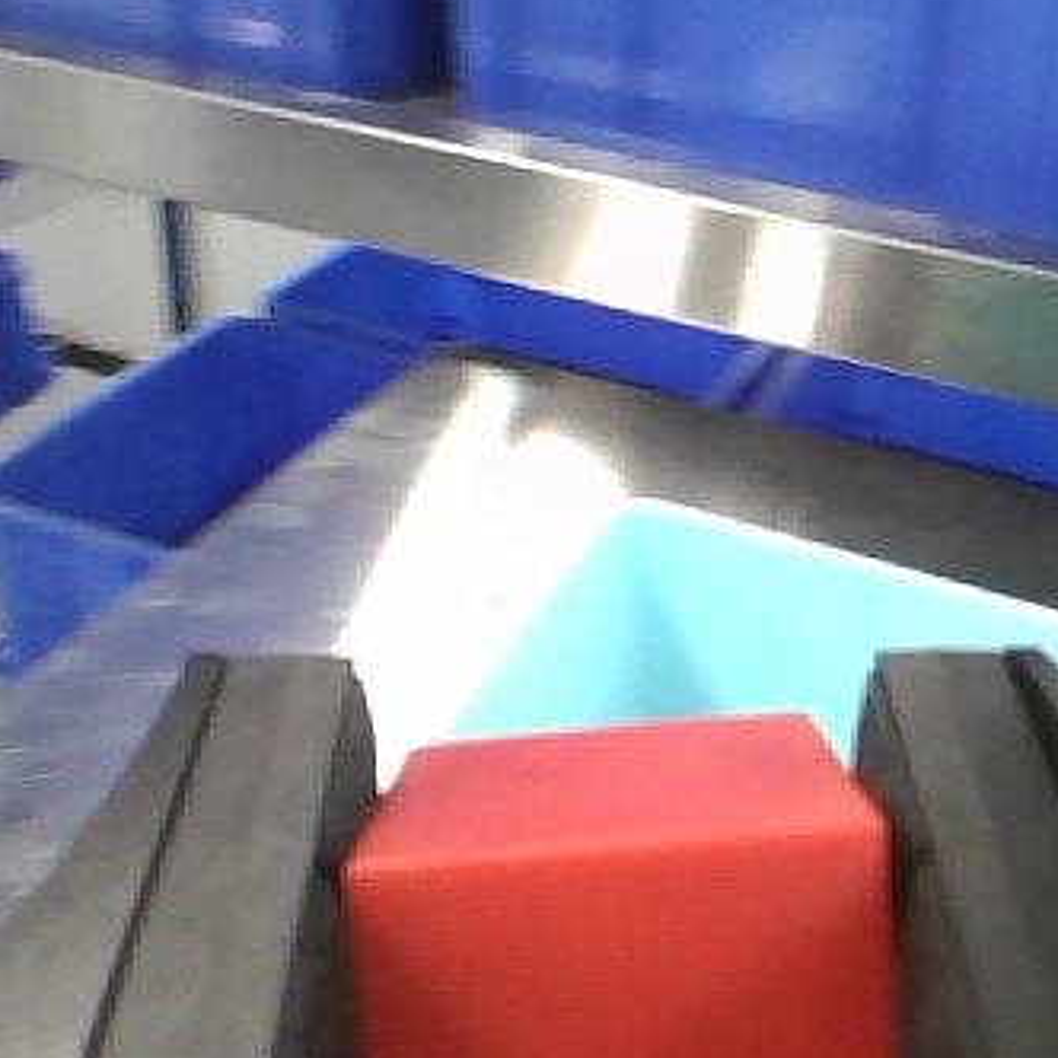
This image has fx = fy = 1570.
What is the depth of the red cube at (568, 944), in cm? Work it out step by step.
Real size: about 3.3 cm
Edges: (355, 955), (890, 928)
Apparent size = sqrt((890 - 355)^2 + (955 - 928)^2) = 536 px
Distance from the camera = focal length * real size / apparent size = 1570 * 3.3 / 536 = 9.7 cm
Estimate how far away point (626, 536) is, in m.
0.449
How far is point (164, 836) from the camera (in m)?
0.093
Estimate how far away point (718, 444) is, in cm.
68.5
